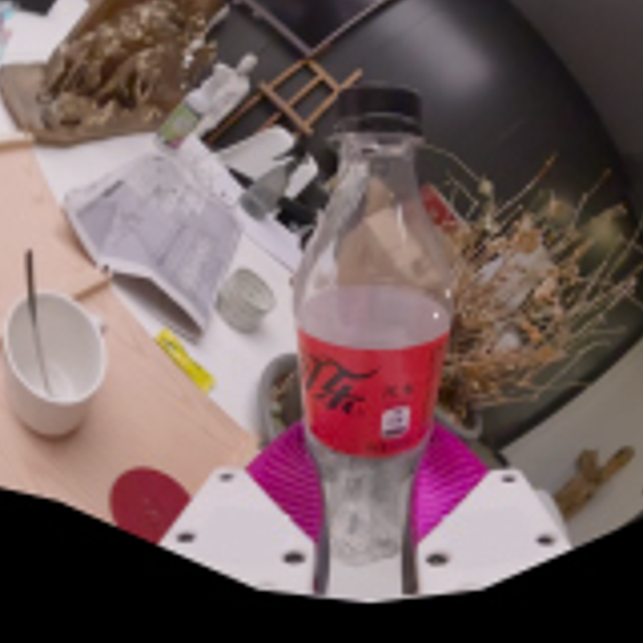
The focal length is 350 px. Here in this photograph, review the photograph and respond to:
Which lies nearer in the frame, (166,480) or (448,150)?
(166,480)

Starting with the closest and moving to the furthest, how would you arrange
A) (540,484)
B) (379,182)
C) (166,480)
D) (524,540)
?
(524,540)
(379,182)
(166,480)
(540,484)

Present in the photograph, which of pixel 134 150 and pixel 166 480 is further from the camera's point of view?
pixel 134 150

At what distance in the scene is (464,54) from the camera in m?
1.704

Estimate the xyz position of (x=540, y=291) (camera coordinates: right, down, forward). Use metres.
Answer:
(0.297, -0.035, 0.412)

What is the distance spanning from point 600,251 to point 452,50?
203.8 cm

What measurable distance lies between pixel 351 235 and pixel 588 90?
291.5 centimetres

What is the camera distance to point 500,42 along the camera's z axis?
160.4 cm

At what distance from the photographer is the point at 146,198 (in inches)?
19.68

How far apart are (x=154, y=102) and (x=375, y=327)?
31.42 inches

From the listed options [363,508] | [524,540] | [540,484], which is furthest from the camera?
[540,484]

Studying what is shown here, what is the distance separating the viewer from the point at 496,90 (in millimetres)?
1789

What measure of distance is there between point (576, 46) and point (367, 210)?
266.6cm

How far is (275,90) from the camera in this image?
1982mm

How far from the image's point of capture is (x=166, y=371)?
1.205 ft

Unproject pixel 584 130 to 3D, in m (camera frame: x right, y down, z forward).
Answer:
(1.943, -1.406, 1.776)

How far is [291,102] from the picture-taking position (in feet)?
6.467

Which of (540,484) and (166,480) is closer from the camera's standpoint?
(166,480)

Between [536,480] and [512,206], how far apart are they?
2919 mm

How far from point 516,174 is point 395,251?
2.567 m

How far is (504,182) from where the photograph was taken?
207.8 centimetres

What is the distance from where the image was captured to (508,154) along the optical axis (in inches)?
78.15

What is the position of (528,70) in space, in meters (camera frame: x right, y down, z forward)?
(1.409, -1.760, 1.666)
